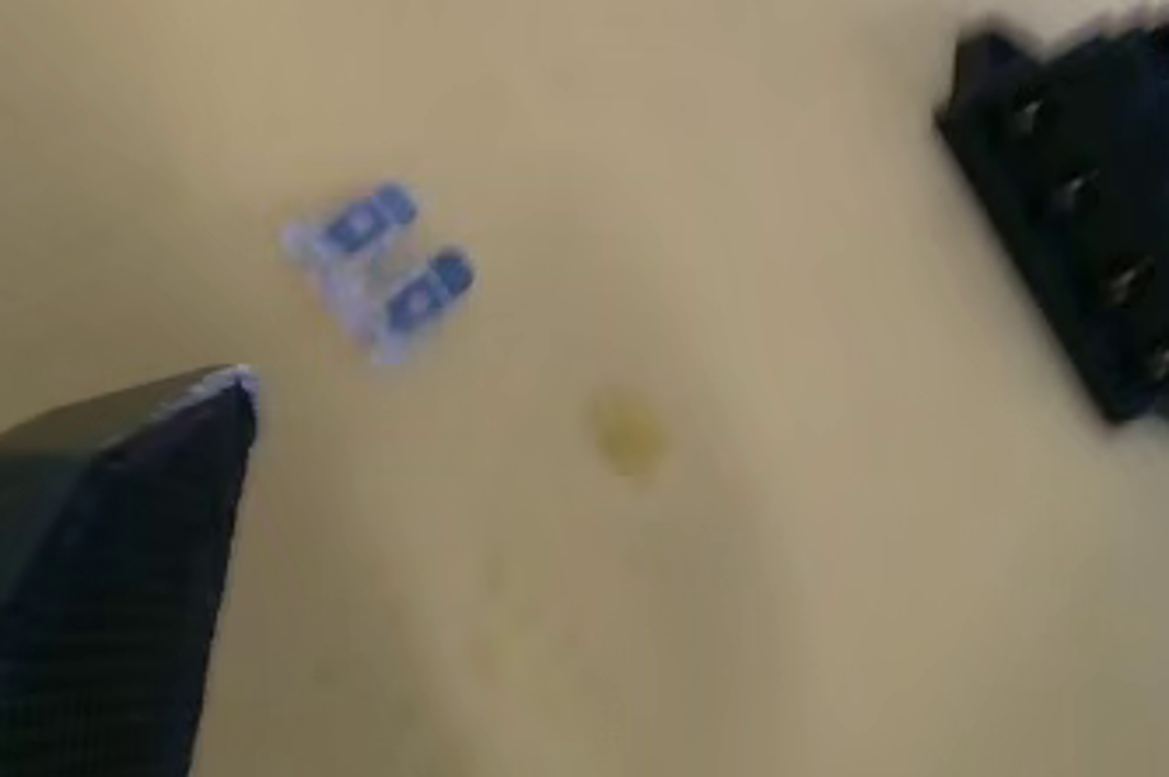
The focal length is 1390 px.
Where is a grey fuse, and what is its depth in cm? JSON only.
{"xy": [386, 264], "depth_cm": 14.3}
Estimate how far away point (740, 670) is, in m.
0.155
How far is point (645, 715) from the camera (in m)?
0.144
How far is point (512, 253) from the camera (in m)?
0.156
